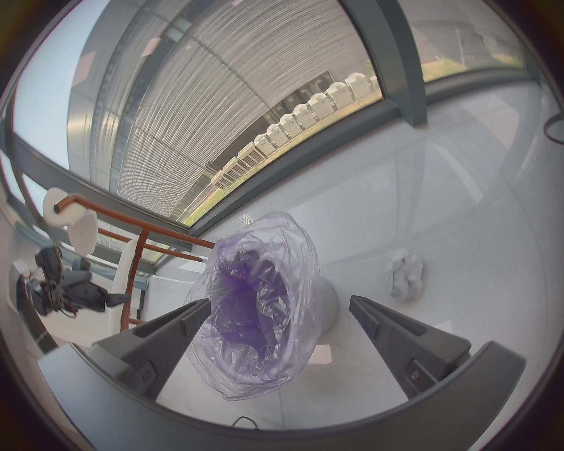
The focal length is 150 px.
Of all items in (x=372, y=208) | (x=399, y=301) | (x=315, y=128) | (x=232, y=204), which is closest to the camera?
(x=399, y=301)

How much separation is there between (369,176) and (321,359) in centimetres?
51.8

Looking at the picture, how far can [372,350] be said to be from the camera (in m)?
0.250

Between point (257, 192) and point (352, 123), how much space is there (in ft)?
1.603

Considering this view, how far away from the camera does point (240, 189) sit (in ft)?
2.433

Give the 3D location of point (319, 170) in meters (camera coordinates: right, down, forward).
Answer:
(0.140, -0.206, 0.526)

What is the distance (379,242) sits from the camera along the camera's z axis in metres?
0.330

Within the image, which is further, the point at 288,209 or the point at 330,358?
the point at 288,209

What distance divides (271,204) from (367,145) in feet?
1.382

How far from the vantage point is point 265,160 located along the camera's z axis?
667mm

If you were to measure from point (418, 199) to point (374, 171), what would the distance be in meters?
0.151

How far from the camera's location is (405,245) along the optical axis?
0.940 feet

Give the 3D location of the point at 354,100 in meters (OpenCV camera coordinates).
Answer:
(0.267, -0.453, 0.415)

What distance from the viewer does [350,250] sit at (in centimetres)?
37.1

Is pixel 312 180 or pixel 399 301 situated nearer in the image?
pixel 399 301

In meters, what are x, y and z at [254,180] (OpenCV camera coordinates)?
(-0.124, -0.215, 0.688)

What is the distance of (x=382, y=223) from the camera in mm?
337

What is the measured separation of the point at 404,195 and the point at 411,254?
0.150 metres

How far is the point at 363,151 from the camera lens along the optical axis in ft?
1.422

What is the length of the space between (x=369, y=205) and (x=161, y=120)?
2.669 feet

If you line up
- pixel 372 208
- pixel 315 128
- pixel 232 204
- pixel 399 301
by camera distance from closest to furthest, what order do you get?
pixel 399 301, pixel 372 208, pixel 315 128, pixel 232 204

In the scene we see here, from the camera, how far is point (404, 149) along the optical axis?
34.3 cm

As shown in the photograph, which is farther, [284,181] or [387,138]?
[284,181]
